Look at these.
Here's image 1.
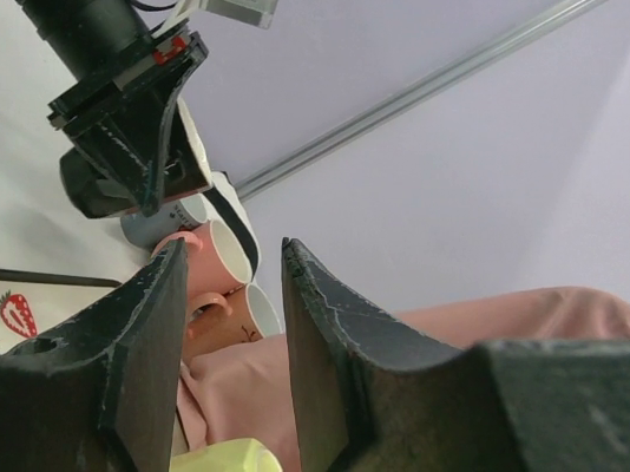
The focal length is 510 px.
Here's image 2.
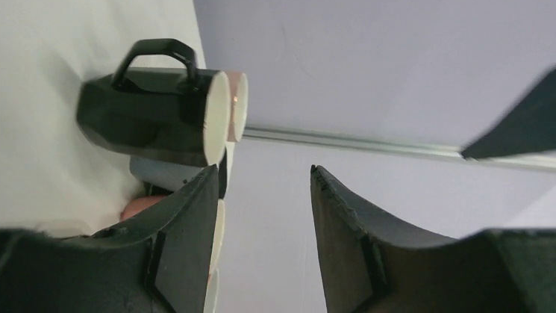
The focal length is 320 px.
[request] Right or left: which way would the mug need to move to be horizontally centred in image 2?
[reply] Right.
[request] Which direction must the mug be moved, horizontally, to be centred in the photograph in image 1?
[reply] Right.
